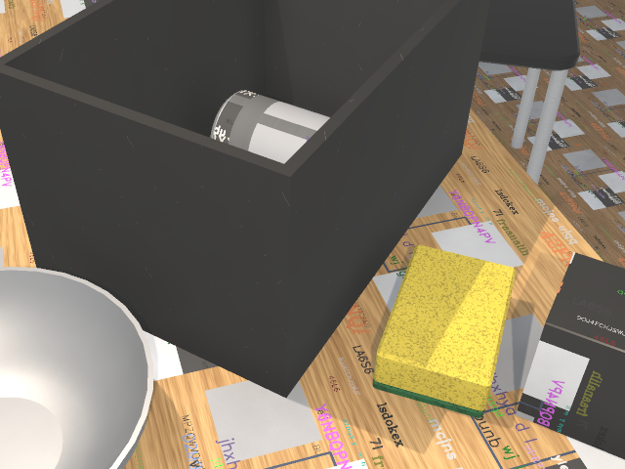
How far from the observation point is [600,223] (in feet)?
6.060

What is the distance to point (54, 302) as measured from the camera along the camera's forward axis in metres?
0.500

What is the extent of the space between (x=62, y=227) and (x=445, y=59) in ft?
0.911

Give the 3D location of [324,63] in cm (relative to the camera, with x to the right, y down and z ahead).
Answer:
(1.1, -14.8, 70.8)

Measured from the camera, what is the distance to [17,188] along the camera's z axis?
0.514 meters

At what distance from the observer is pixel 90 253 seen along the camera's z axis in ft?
1.692

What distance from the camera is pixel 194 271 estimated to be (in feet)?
1.545

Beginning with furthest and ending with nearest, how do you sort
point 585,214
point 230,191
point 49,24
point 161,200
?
point 585,214
point 49,24
point 161,200
point 230,191

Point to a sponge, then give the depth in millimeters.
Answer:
(445, 330), 502 millimeters

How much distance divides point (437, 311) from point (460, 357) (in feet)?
0.126

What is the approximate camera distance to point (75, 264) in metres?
0.532

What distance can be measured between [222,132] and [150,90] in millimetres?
62

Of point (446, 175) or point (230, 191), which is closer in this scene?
point (230, 191)

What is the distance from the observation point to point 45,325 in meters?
0.503

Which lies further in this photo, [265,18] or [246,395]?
[265,18]

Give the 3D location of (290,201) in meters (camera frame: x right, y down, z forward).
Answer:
(-0.011, -0.016, 0.400)

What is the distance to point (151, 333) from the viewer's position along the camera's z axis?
535 millimetres

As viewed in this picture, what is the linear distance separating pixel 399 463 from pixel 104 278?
0.219 metres
